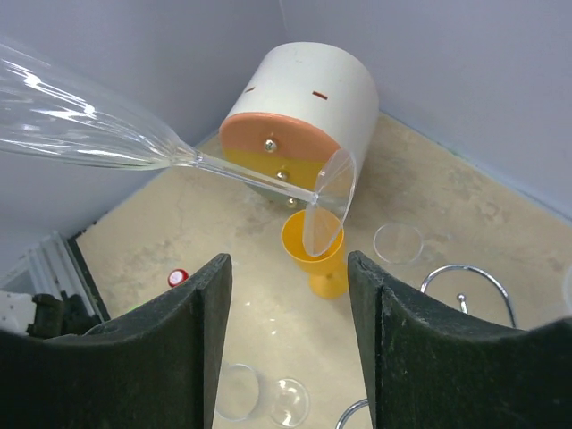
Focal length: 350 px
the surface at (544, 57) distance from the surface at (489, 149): 19 cm
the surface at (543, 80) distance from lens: 47 cm
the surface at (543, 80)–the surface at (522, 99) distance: 4 cm
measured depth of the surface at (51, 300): 57 cm
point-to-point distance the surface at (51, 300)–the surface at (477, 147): 79 cm
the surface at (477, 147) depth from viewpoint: 64 cm
